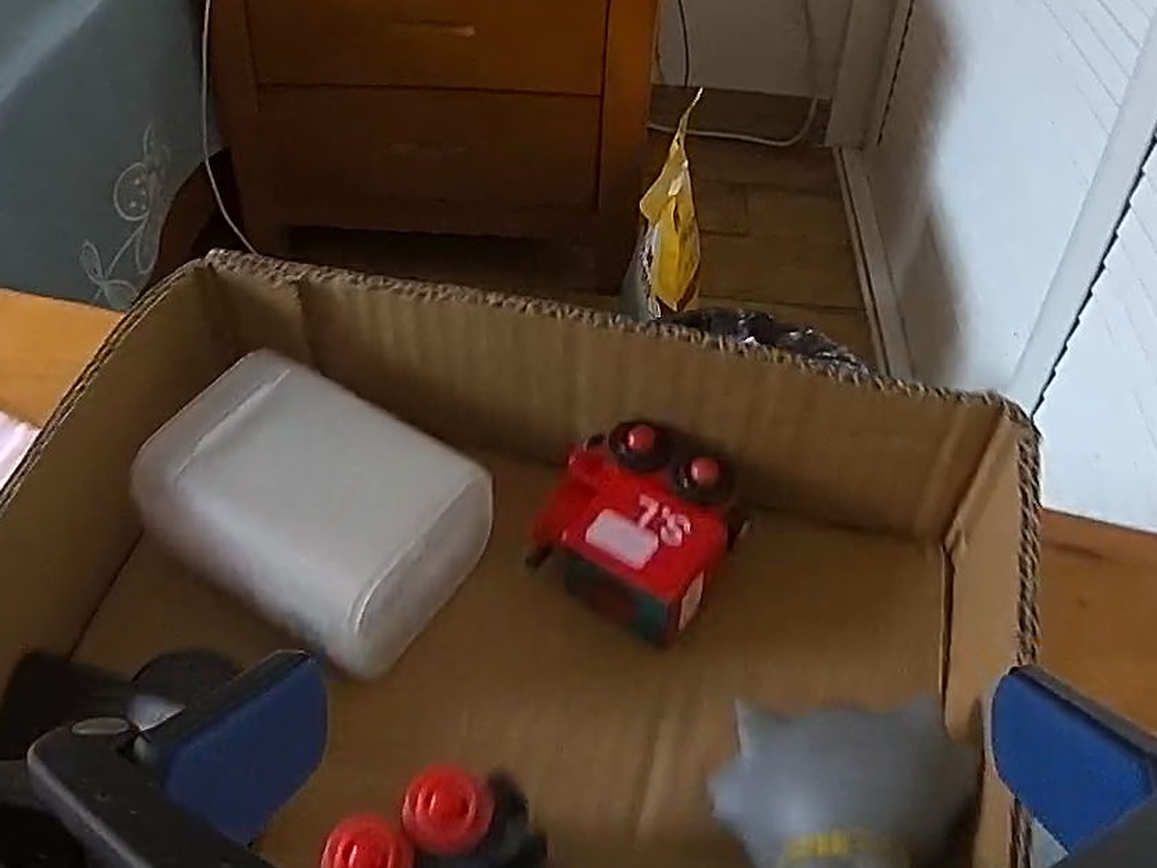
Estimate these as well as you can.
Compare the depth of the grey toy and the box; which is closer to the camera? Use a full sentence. When the grey toy and the box are compared by distance to the camera, the closer is the grey toy.
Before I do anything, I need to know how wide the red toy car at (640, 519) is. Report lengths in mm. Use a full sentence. The real-world width of the red toy car at (640, 519) is close to 51 millimetres.
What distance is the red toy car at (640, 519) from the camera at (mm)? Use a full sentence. Relative to the camera, the red toy car at (640, 519) sits at a depth of 279 millimetres.
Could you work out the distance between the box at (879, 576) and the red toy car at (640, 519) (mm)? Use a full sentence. The straight-line distance between the box at (879, 576) and the red toy car at (640, 519) is 79 millimetres.
